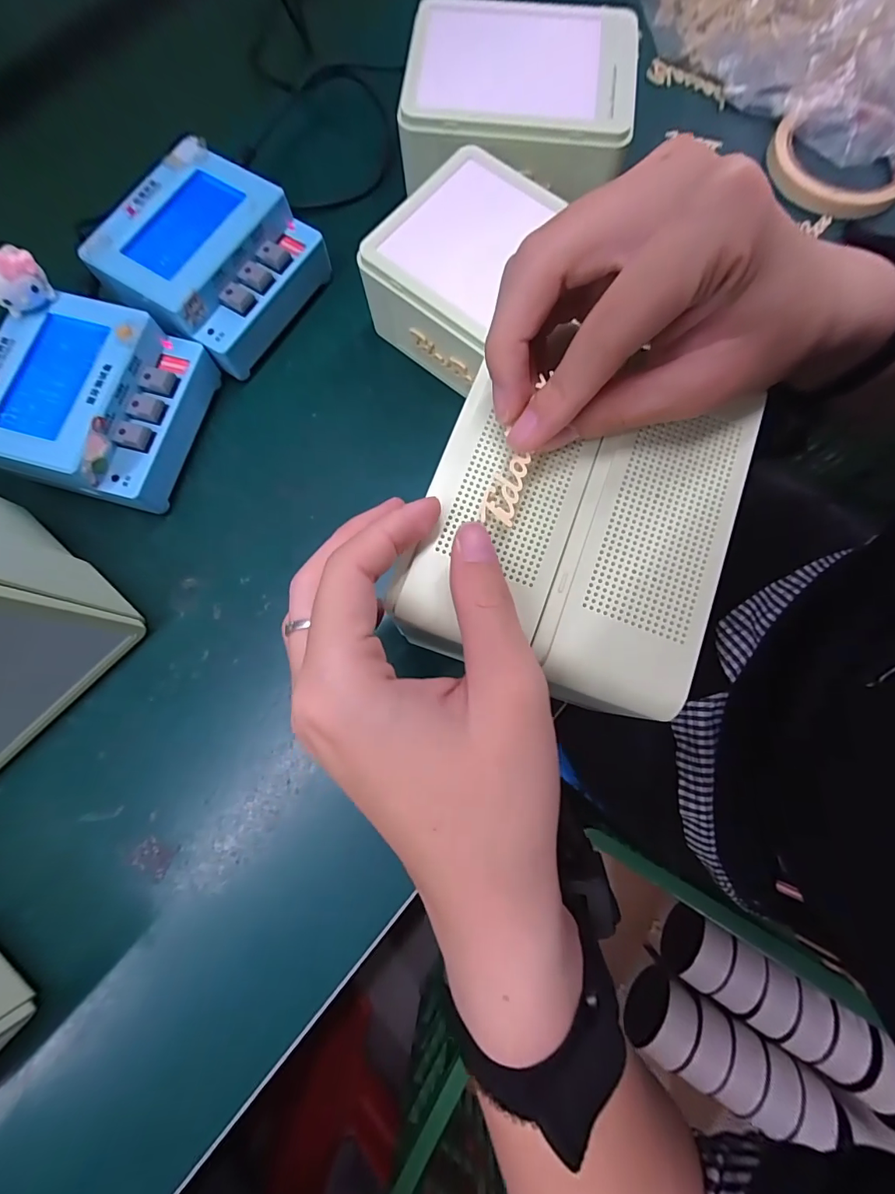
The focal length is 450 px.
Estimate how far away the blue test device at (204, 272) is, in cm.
28.3
